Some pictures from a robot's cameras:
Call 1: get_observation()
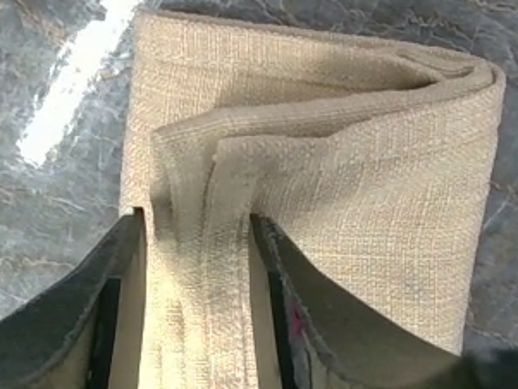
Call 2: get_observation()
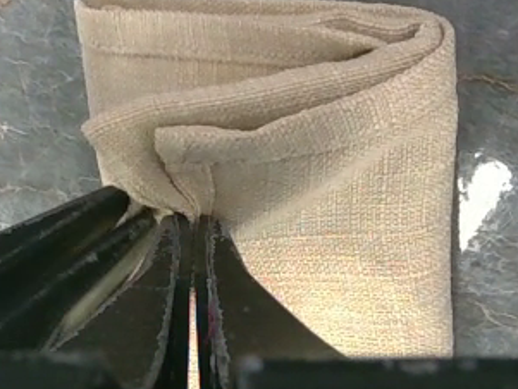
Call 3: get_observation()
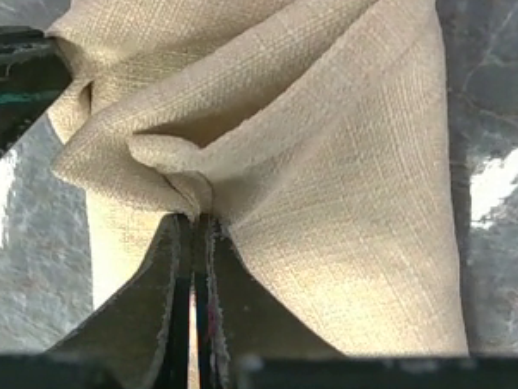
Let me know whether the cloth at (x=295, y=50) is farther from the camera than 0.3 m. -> No
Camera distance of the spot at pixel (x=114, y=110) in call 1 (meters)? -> 0.178 m
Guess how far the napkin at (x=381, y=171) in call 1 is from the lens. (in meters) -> 0.147 m
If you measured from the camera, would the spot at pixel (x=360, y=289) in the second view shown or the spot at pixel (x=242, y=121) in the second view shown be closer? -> The spot at pixel (x=242, y=121) in the second view shown
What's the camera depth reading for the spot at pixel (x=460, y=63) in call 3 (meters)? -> 0.143 m
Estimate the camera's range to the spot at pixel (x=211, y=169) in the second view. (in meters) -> 0.145 m
